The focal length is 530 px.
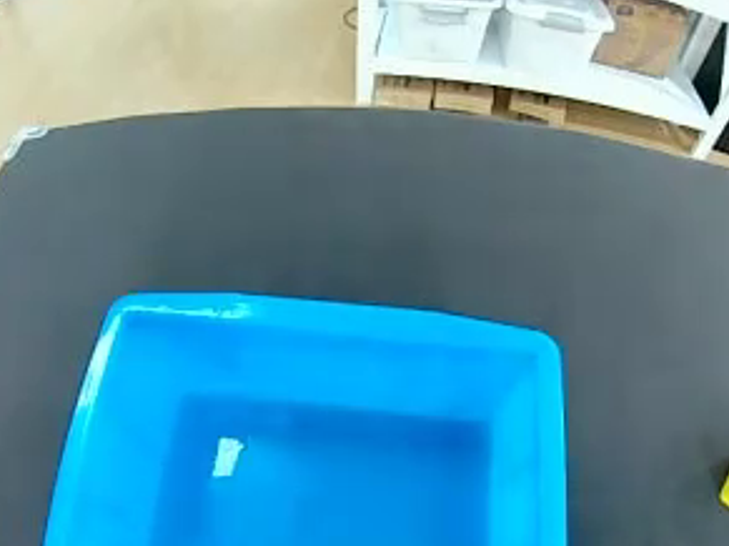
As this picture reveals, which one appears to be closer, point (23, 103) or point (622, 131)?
point (622, 131)

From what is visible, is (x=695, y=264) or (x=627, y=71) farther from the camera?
(x=627, y=71)

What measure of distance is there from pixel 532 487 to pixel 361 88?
4.799ft

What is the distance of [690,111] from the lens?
1.442 meters

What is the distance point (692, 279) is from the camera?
29.0 centimetres

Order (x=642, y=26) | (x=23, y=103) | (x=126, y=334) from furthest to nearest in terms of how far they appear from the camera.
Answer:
1. (x=23, y=103)
2. (x=642, y=26)
3. (x=126, y=334)

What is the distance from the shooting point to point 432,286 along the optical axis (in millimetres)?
280

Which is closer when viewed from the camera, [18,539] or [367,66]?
[18,539]

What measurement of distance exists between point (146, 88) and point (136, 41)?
0.429m

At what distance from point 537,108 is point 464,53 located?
0.996ft

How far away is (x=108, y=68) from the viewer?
1756mm

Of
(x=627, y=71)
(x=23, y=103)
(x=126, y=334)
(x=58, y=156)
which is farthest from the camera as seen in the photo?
(x=23, y=103)

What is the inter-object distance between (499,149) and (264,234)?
168mm

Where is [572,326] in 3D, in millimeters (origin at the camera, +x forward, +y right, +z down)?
(267, 111, 26)

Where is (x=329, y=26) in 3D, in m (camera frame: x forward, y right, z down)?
(1.864, -0.155, -0.951)

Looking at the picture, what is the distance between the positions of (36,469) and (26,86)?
84.97 inches

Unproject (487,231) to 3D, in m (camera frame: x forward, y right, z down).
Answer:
(0.304, 0.071, -0.025)

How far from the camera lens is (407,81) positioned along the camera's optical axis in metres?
1.569

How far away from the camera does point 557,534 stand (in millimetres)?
142

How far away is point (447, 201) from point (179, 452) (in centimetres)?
20.6

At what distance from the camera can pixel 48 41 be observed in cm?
197.6

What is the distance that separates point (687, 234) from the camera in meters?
0.314

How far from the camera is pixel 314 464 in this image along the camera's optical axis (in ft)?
0.731
